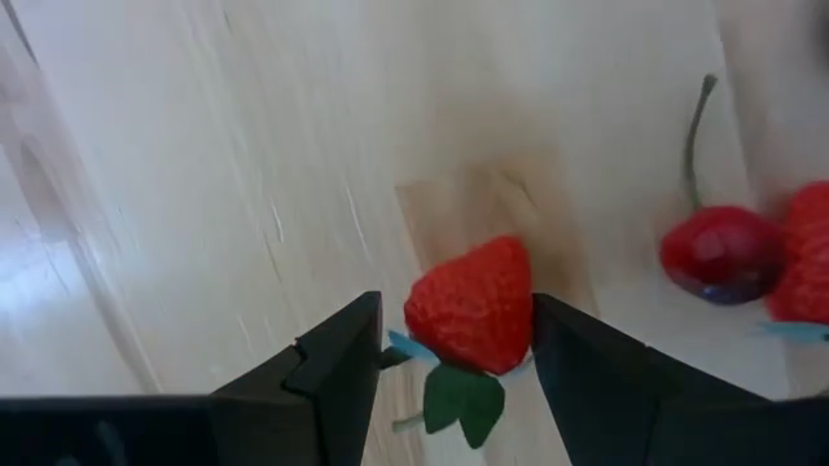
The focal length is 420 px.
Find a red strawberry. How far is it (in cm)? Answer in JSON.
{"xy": [468, 310], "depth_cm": 9.8}
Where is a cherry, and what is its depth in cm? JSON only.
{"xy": [720, 251], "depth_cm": 9.7}
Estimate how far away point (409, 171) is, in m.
0.120
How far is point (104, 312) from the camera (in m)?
0.137
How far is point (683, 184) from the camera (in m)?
0.110
